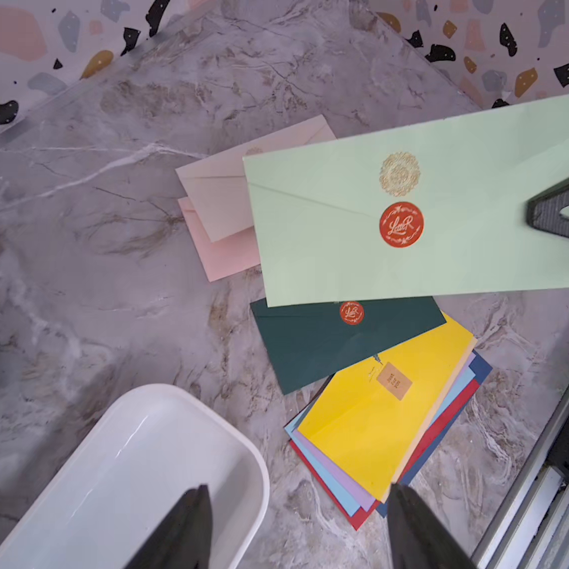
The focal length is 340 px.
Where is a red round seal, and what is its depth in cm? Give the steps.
Position in the image: (401, 224)
Edge pixels: (379, 225), (424, 225)
Span in the image = 424 − 379 = 45 px
Actual span ≈ 3.0 cm
Distance = focal length × actual span ÷ span in the image = 340 × 3.0 ÷ 45 = 22.7 cm
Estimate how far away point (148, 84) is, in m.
0.460
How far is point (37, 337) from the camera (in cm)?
36.0
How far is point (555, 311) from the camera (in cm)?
46.9
